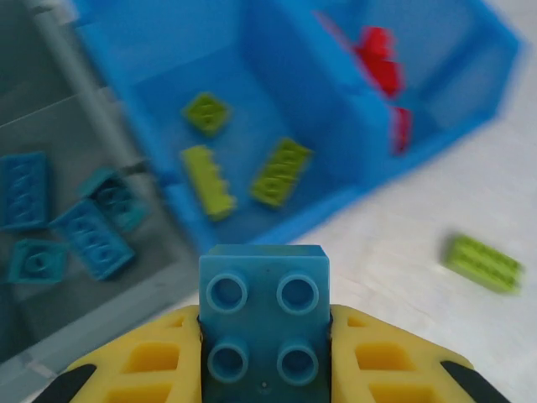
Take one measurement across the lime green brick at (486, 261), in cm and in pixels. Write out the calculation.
True size ≈ 3.6 cm
Endpoints: (476, 282), (493, 249)
Size in the image = √((493 - 476)² + (282 - 249)²) = 37 px
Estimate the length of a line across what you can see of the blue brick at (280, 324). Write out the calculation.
True size ≈ 3.0 cm
Endpoints: (200, 324), (329, 324)
Size in the image = 329 - 200 = 129 px
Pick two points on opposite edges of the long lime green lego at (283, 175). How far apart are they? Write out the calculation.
True size ≈ 3.2 cm
Endpoints: (266, 165), (296, 182)
Size in the image = √((296 - 266)² + (182 - 165)²) = 34 px
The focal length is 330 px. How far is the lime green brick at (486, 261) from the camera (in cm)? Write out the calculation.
Depth = focal length · true size / size in the image = 330 · 3.6 / 37 = 32.1 cm
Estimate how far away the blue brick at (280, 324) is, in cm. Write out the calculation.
Depth = focal length · true size / size in the image = 330 · 3.0 / 129 = 7.7 cm
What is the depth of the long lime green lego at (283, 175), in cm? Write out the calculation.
Depth = focal length · true size / size in the image = 330 · 3.2 / 34 = 31.1 cm
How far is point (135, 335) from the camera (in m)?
0.07
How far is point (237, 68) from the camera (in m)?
0.35
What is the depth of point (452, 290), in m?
0.31
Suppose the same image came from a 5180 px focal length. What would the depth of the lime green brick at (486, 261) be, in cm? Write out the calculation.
Depth = focal length · true size / size in the image = 5180 · 3.6 / 37 = 504.0 cm
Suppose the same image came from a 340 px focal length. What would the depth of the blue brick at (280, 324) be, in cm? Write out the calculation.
Depth = focal length · true size / size in the image = 340 · 3.0 / 129 = 7.9 cm
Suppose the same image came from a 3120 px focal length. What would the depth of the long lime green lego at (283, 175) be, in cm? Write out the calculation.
Depth = focal length · true size / size in the image = 3120 · 3.2 / 34 = 293.6 cm
